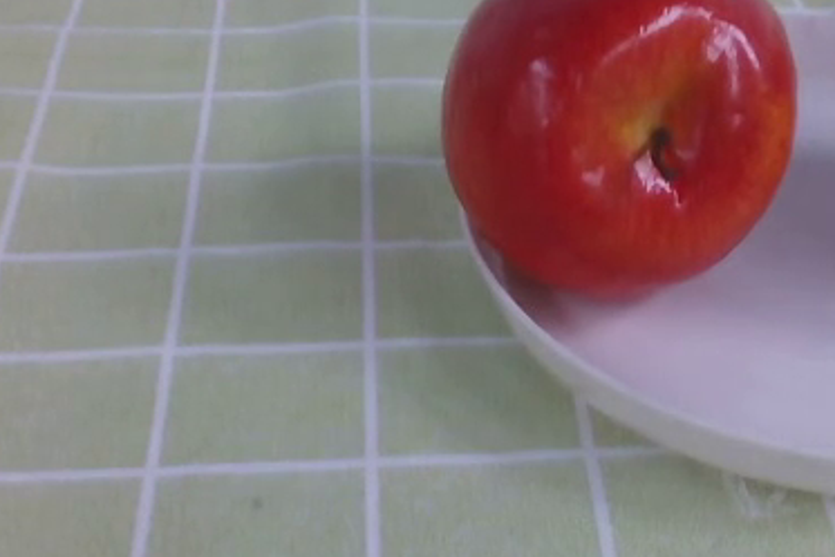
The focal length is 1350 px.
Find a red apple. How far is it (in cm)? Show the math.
Pixel: (618, 92)
Edge pixels: (444, 114), (795, 114)
Size in the image = 795 − 444 = 351 px
True size ≈ 7.6 cm
Depth = focal length × true size ÷ size in the image = 1350 × 7.6 ÷ 351 = 29.2 cm
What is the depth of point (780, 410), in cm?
30.3
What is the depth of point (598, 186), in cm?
28.6
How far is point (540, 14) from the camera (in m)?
0.284
